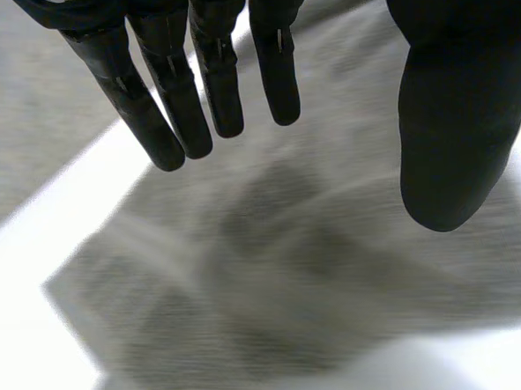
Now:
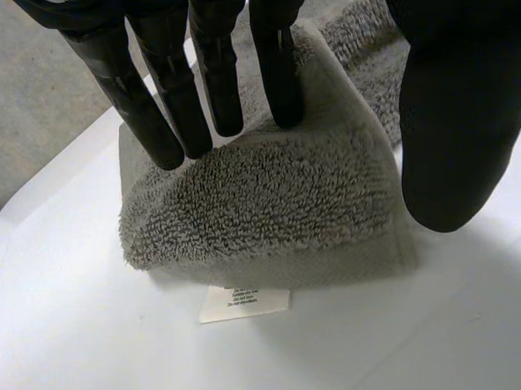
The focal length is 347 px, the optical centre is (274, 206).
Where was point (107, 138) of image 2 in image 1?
[27, 234]
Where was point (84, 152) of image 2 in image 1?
[2, 248]
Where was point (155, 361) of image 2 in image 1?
out of view
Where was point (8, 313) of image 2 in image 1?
out of view
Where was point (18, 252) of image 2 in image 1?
out of view
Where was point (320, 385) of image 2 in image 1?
out of view
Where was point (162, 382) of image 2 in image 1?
out of view
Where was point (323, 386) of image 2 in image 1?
out of view
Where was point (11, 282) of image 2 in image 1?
out of view
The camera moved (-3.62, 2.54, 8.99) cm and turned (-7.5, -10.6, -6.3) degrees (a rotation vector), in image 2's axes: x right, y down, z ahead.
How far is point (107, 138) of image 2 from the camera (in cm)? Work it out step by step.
In image 1: (27, 234)
Lens distortion: small
Without the rotation = (27, 234) rotated by (7.5, 10.6, 6.3) degrees = (114, 167)
Parallax in y = 167 - 138 = 29 px
Pixels from centre = 167 - 206 = -39 px
Depth = (focal length × move down - pixels from centre × move ahead) / parallax = (347 × 2.54 - (-39) × 8.99) / 29 = (881.38 - (-350.61)) / 29 = 1231.99 / 29 = 42.5 cm
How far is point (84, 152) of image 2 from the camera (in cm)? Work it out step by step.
In image 1: (2, 248)
Lens distortion: small
Without the rotation = (2, 248) rotated by (7.5, 10.6, 6.3) degrees = (94, 177)
Parallax in y = 177 - 152 = 25 px
Pixels from centre = 177 - 206 = -29 px
Depth = (focal length × move down - pixels from centre × move ahead) / parallax = (347 × 2.54 - (-29) × 8.99) / 25 = (881.38 - (-260.71)) / 25 = 1142.09 / 25 = 45.7 cm
